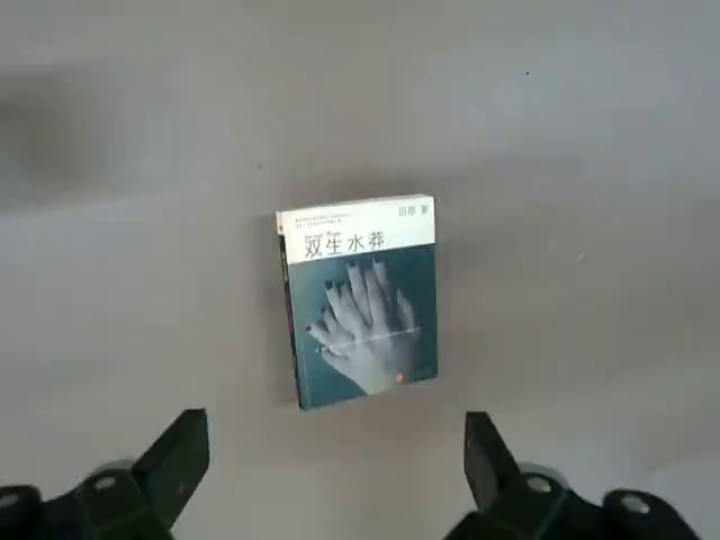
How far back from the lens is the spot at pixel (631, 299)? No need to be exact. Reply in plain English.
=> The spot at pixel (631, 299) has a depth from the camera of 56 centimetres.
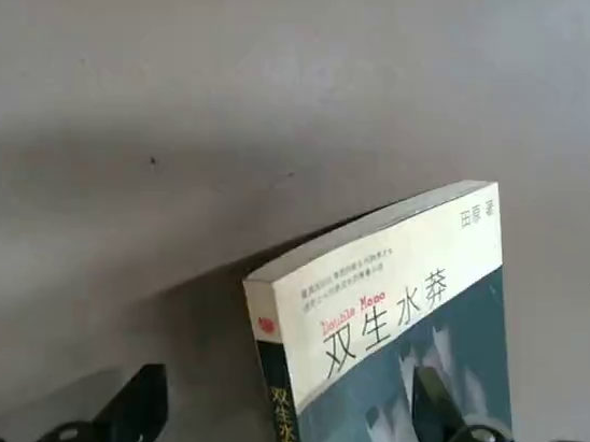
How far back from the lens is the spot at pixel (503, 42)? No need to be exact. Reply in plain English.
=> The spot at pixel (503, 42) has a depth from the camera of 25 centimetres.
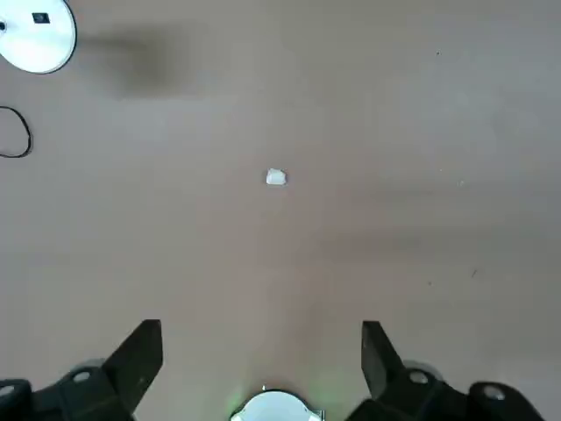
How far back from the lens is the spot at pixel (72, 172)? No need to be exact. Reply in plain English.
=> The spot at pixel (72, 172) has a depth from the camera of 62 centimetres.
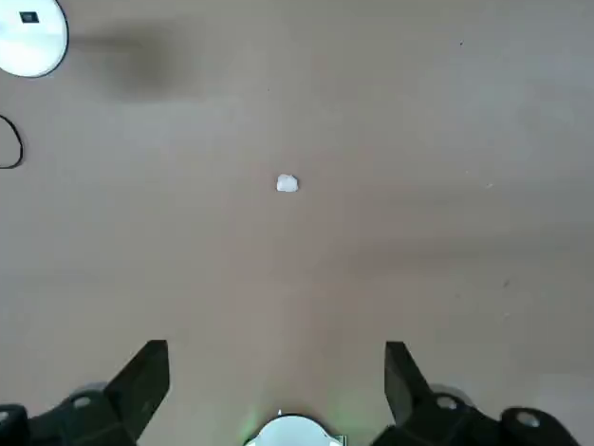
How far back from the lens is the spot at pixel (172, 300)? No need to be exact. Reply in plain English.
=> The spot at pixel (172, 300) has a depth from the camera of 66 centimetres.
